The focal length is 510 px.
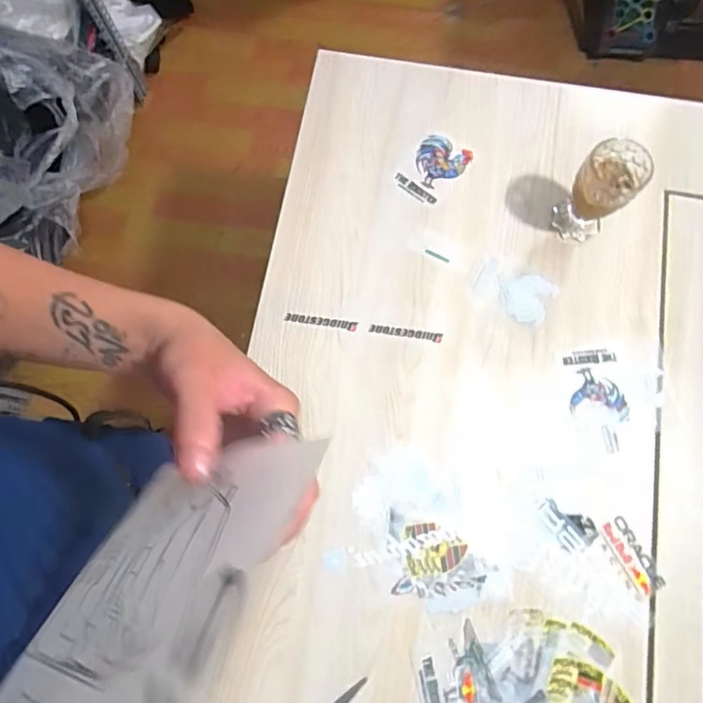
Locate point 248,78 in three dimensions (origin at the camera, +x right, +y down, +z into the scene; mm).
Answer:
(-339, -898, 1683)

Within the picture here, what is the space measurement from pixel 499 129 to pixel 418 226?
18.9cm

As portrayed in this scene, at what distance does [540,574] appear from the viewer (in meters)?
0.60

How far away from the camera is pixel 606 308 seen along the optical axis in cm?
68.2

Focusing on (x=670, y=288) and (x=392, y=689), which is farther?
(x=670, y=288)

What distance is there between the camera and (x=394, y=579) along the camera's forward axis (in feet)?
1.97

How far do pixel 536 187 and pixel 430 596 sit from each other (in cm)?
55.4

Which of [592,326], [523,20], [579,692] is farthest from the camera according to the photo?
[523,20]

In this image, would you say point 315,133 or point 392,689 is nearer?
point 392,689

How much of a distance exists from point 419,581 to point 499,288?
381 mm

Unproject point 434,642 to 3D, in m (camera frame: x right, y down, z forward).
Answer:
(0.095, 0.334, 0.586)

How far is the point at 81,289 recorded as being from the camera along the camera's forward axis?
1.063 ft

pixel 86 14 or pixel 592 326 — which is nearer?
pixel 592 326

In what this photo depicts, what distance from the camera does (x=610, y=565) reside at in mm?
606

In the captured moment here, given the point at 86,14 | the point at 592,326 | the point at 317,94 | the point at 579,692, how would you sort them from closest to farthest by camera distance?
the point at 579,692 < the point at 592,326 < the point at 317,94 < the point at 86,14

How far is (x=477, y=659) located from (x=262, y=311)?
491 millimetres

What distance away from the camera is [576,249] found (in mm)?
697

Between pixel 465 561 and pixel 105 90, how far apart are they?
1442 mm

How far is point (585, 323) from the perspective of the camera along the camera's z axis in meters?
0.68

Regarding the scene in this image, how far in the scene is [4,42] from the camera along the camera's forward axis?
45.85 inches

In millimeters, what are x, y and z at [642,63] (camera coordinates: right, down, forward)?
(905, -896, 1590)

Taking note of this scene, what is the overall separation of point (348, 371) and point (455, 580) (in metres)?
0.28

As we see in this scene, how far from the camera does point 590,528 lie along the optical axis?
0.61m
